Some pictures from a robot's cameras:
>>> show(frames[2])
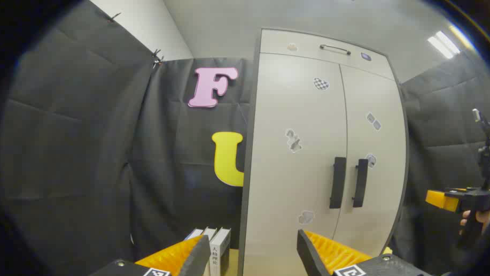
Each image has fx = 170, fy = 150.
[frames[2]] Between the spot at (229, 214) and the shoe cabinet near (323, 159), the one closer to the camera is the shoe cabinet near (323, 159).
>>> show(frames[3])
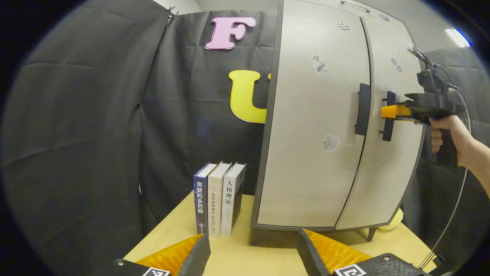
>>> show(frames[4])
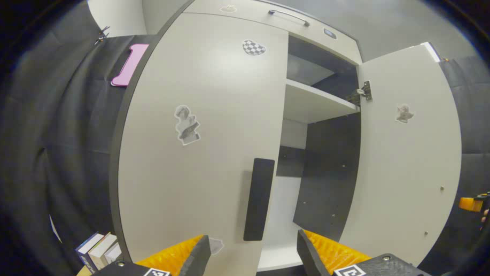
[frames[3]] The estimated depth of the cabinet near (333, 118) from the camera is 39.6 cm.
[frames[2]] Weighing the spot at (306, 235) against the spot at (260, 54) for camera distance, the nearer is the spot at (306, 235).
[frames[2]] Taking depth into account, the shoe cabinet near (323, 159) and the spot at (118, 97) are 104.2 cm apart.
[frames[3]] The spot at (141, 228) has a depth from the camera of 79.2 cm.
